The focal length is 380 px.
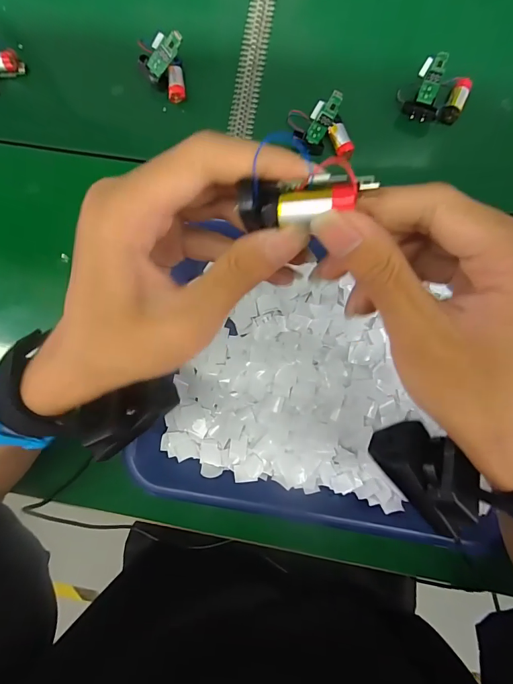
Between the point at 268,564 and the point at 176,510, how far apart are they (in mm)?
100

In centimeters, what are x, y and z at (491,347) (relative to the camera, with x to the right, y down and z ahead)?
(8.3, 0.2, 13.2)

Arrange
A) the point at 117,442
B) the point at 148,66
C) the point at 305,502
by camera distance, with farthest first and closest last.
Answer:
the point at 148,66 > the point at 305,502 > the point at 117,442

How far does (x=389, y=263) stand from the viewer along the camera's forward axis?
5.43 inches

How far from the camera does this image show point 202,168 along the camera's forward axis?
0.134 metres

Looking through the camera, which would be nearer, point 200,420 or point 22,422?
point 22,422

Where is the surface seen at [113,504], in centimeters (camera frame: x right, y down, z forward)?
(-12.9, 14.6, 34.0)

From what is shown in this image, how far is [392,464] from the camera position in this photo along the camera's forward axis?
20.1 cm

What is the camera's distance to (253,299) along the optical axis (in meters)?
0.357

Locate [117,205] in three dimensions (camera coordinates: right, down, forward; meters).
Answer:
(-0.049, -0.048, 0.132)

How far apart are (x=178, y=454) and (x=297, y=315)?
0.167 m

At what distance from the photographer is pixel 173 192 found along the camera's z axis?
0.441 feet

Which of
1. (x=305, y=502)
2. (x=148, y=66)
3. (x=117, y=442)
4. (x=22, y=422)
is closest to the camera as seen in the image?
(x=22, y=422)

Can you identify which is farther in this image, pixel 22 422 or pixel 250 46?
pixel 250 46

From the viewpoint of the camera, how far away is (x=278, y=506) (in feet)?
1.051

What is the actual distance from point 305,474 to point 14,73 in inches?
19.51

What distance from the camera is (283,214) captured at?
14.4 centimetres

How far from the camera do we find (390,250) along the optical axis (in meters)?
0.137

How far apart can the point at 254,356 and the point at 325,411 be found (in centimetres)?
8.1

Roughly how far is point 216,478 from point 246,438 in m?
0.043

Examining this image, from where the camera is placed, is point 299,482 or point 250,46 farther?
point 250,46

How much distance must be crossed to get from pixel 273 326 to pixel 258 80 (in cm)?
25.0

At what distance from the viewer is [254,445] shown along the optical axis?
33.9cm
